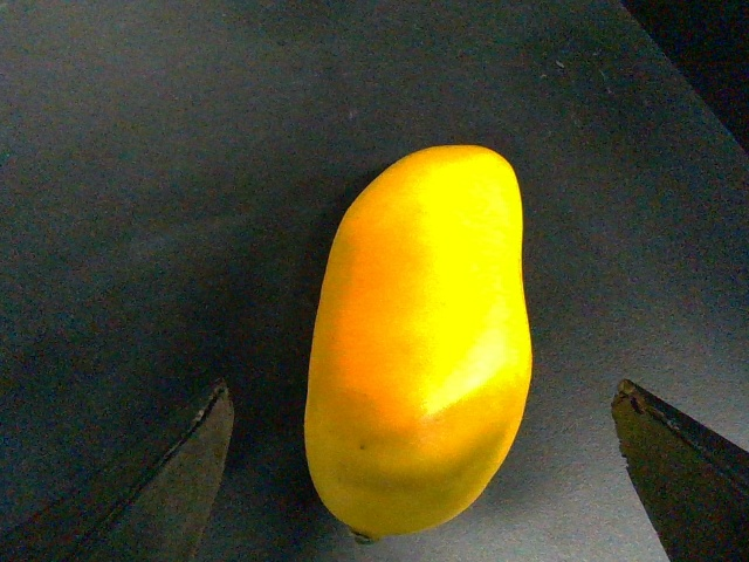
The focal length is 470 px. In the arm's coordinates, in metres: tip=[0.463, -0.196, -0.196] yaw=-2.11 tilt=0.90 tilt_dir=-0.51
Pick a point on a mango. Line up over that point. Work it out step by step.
Mango: pixel (419, 357)
Going straight down, the gripper lands at: (410, 394)
Gap right in the picture ≈ 0.002 m
Gap up in the picture ≈ 0.008 m
Picture right, in the arm's axes = (cos(yaw), sin(yaw)) = (cos(-2.11), sin(-2.11)) = (-0.513, -0.858)
Picture up, in the arm's axes = (-sin(yaw), cos(yaw)) = (0.858, -0.513)
Move = gap right × picture right + gap up × picture up = 0.002 × (-0.513, -0.858) + 0.008 × (0.858, -0.513) = (0.006, -0.006) m
New position = tip + move = (0.463, -0.196) + (0.006, -0.006) = (0.469, -0.202) m
Distance to move = √(0.006² + (-0.006)²) = 0.008 m
Lined up before the move (within 0.02 m)? 0.008 < 0.02, so yes
